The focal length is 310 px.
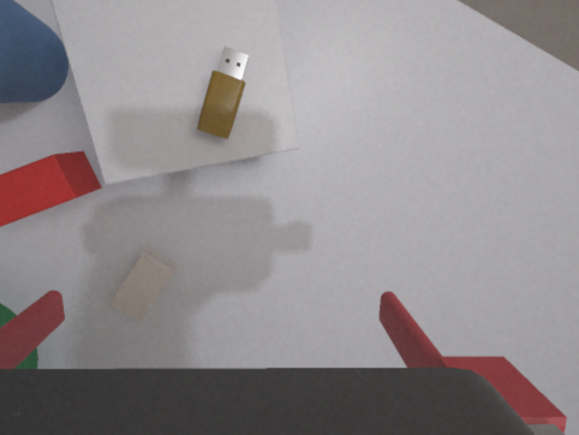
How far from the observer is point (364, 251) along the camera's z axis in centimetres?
25.1

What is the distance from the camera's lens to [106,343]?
0.243 meters

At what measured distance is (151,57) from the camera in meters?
0.142

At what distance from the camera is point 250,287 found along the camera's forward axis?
0.247 meters

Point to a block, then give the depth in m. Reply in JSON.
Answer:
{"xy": [37, 186], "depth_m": 0.173}

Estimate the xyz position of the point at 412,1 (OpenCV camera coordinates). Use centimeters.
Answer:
(8.3, -14.6, 20.7)

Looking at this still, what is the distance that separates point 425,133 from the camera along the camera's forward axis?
0.763 feet

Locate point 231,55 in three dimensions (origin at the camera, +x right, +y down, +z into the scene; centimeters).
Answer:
(-2.7, -7.6, 14.0)

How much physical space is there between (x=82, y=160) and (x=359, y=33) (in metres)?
0.205

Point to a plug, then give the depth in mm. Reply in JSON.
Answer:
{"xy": [224, 94], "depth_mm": 142}

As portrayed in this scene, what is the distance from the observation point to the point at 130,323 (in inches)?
9.51

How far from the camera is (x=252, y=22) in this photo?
0.471 ft

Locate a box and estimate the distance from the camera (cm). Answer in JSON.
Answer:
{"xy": [168, 63], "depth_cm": 14.3}

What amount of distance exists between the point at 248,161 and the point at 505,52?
0.200m

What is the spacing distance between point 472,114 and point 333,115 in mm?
105

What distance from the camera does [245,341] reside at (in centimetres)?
25.9
